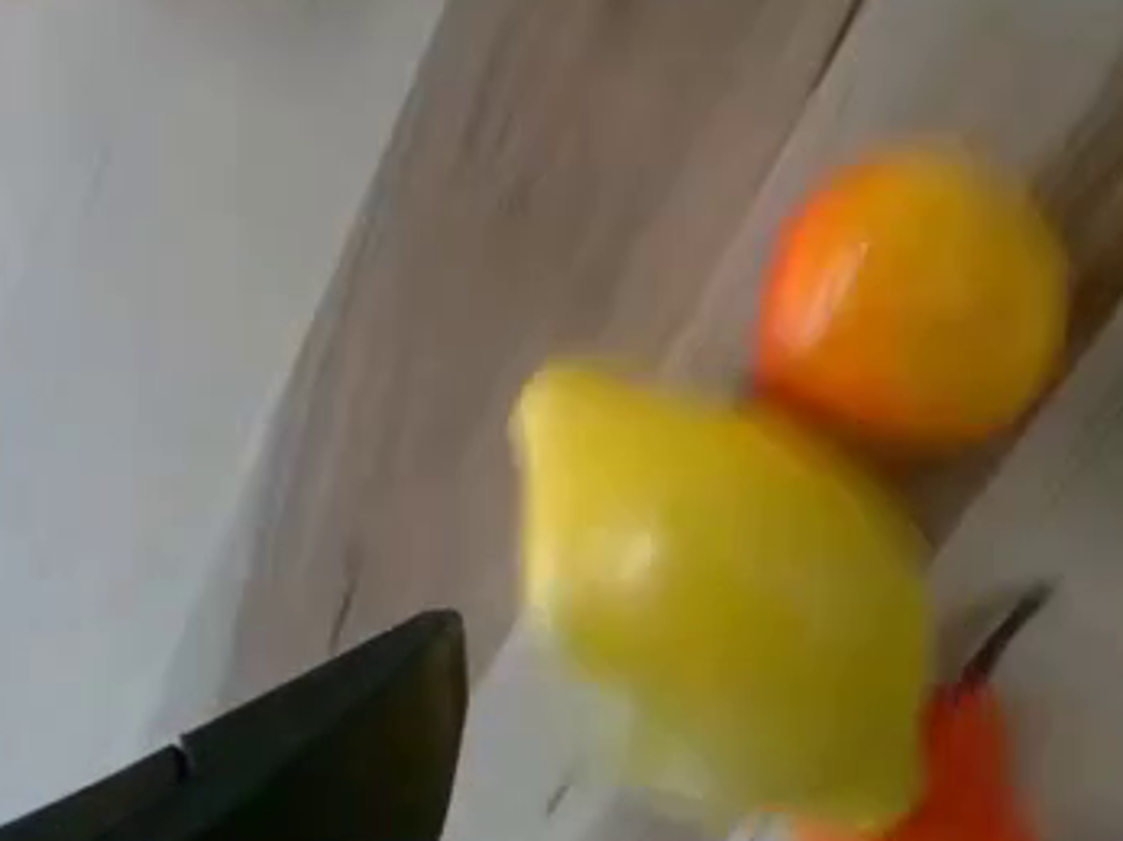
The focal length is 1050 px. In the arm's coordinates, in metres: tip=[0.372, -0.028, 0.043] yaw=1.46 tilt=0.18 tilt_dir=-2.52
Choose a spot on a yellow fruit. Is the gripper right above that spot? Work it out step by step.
Yellow fruit: at (720, 606)
Spot straight below the gripper: (806, 679)
Error right in the image ≈ -0.009 m
Error up in the image ≈ 0.008 m
Image right, in the arm's axes = (cos(yaw), sin(yaw)) = (cos(1.46), sin(1.46)) = (0.111, 0.994)
Image up, in the arm's axes = (-sin(yaw), cos(yaw)) = (-0.994, 0.111)
Move = error right × image right + error up × image up = -0.009 × (0.111, 0.994) + 0.008 × (-0.994, 0.111) = (-0.009, -0.008) m
New position = tip + move = (0.372, -0.028) + (-0.009, -0.008) = (0.363, -0.036) m
Length of the move = √((-0.009)² + (-0.008)²) = 0.012 m
Lined up (within 0.02 m)? 0.012 < 0.02, so yes
